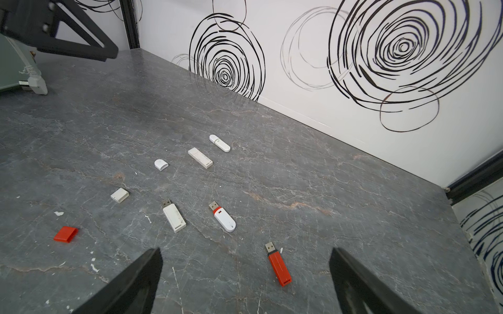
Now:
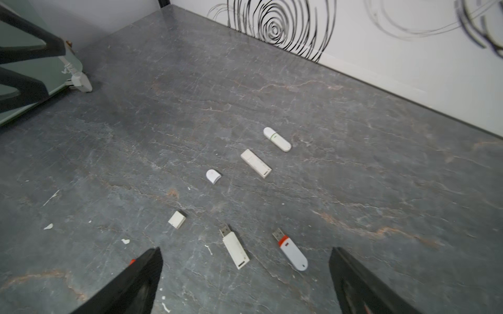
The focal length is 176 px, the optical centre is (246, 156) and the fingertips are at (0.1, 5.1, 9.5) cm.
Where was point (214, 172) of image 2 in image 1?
[161, 161]
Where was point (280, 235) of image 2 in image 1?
[215, 206]
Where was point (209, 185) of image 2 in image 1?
[156, 172]
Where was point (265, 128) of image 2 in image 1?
[210, 135]
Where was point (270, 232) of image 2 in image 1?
[207, 205]
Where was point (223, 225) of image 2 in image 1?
[165, 199]
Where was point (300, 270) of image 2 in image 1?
[230, 232]
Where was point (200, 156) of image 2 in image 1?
[151, 151]
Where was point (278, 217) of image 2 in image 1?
[215, 195]
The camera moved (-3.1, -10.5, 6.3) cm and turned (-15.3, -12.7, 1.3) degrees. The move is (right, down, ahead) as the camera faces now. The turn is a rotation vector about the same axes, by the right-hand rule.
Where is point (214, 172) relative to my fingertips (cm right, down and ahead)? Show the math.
In image 1: (161, 161)
Lens distortion: small
Without the rotation = (161, 161) rotated by (15.3, 12.7, -1.3) degrees = (203, 116)
Parallax in y = 116 − 172 = -56 px
Pixels from centre = 116 − 156 = -40 px
Depth = (focal length × move down − pixels from centre × move ahead) / parallax = (176 × (-10.5) − (-40) × 6.3) / (-56) = (-1848 − (-252)) / (-56) = -1596 / (-56) = 28.5 cm
Right of the camera = (x − centre x) × depth / focal length = (214 − 246) × 28.5 / 176 = -5.2 cm
Down from the camera = (y − centre y) × depth / focal length = (172 − 156) × 28.5 / 176 = 2.6 cm
Offset = (right, down, depth) − fingertips = (-5.2, 2.6, 28.5) − (0.1, 5.1, 9.5) = (-5.3, -2.5, 19.0) cm
Is that point where the fingertips would close? no
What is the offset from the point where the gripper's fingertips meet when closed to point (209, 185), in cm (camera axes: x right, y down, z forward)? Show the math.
In image 1: (156, 172)
Lens distortion: small
Without the rotation = (156, 172) rotated by (15.3, 12.7, -1.3) degrees = (200, 127)
Parallax in y = 127 − 185 = -58 px
Pixels from centre = 127 − 156 = -29 px
Depth = (focal length × move down − pixels from centre × move ahead) / parallax = (176 × (-10.5) − (-29) × 6.3) / (-58) = (-1848 − (-182.7)) / (-58) = -1665.3 / (-58) = 28.7 cm
Right of the camera ≈ -5.9 cm
Down from the camera ≈ 4.6 cm
Offset = (right, down, depth) − fingertips = (-5.9, 4.6, 28.7) − (0.1, 5.1, 9.5) = (-6.0, -0.5, 19.2) cm
Is that point where the fingertips would close? no
